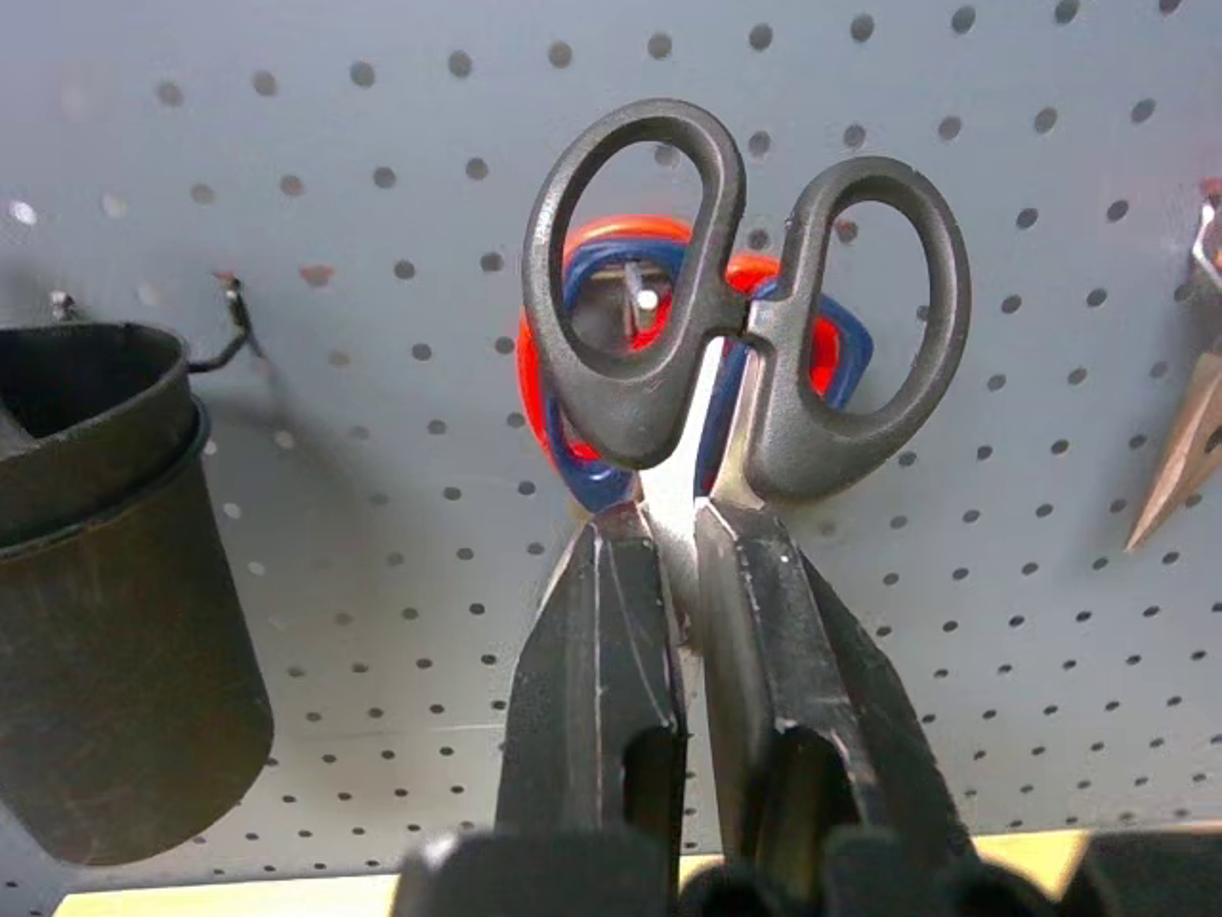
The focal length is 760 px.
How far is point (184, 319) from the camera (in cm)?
20.6
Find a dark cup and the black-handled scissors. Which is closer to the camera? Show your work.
Dark cup: pixel (96, 633), depth ≈ 15.3 cm
Black-handled scissors: pixel (745, 308), depth ≈ 10.1 cm
Comparison: 10.1 < 15.3
Closer to the camera: black-handled scissors
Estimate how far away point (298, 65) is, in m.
0.176
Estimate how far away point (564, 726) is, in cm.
6.5
